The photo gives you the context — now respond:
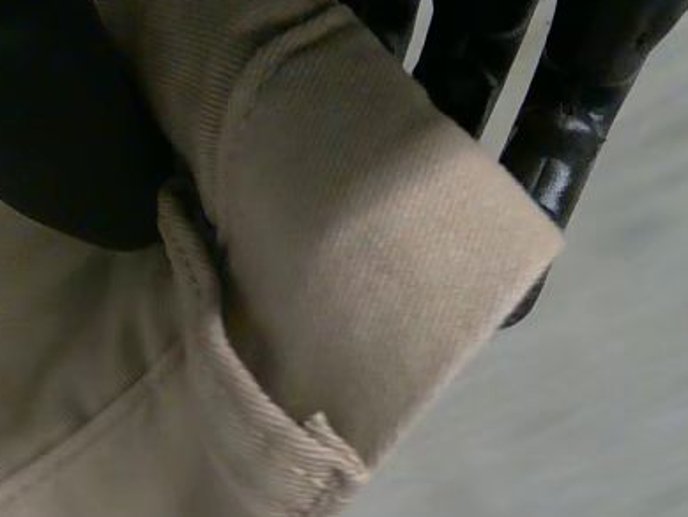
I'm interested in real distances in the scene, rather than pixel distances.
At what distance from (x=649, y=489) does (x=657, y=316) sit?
0.138 meters

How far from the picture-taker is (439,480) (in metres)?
0.607

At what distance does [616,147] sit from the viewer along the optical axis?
58.5cm

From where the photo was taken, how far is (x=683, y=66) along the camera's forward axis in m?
0.575

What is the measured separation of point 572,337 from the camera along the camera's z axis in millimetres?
586

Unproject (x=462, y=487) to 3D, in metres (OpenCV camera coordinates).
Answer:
(0.102, 0.198, 0.602)

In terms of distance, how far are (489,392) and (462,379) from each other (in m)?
0.024

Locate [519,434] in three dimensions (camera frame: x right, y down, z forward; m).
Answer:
(0.146, 0.148, 0.592)

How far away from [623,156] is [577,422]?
21.7 cm

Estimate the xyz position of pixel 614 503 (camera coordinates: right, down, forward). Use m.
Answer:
(0.217, 0.198, 0.569)

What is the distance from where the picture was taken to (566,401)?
1.914ft

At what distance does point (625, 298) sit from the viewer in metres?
0.577

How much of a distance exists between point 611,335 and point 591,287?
1.62 inches

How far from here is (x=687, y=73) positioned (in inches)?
22.61

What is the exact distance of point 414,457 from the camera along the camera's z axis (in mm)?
614

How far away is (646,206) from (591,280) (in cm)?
7.1

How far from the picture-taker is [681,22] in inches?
22.75
